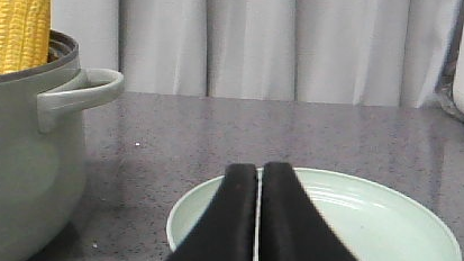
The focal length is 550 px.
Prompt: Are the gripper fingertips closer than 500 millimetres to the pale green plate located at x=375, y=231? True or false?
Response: true

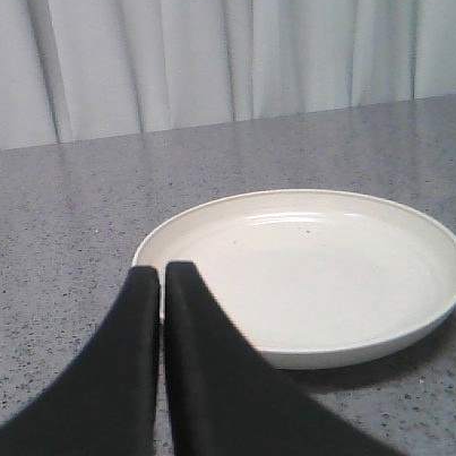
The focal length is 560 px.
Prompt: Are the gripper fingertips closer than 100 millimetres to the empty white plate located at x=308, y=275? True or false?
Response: false

